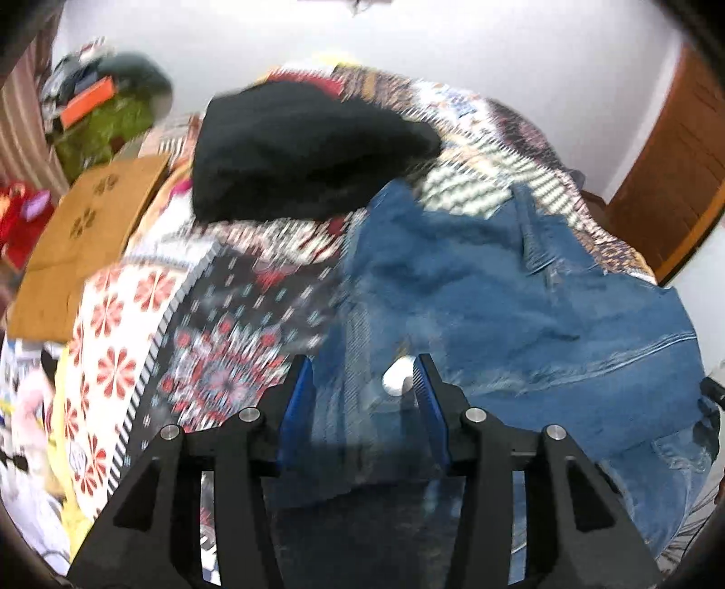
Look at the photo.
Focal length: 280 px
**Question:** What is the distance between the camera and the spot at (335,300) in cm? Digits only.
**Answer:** 21.3

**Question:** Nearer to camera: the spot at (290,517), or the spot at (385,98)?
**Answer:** spot at (290,517)

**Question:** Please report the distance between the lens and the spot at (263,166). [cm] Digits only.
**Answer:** 22.2

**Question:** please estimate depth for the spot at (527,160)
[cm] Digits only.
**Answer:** 49.7

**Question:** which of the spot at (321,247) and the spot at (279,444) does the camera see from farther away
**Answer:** spot at (321,247)

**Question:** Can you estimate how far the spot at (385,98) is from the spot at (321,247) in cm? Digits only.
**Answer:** 43.6

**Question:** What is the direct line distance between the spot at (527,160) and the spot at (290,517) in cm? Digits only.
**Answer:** 70.4

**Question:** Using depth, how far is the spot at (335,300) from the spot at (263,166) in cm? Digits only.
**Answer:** 13.8

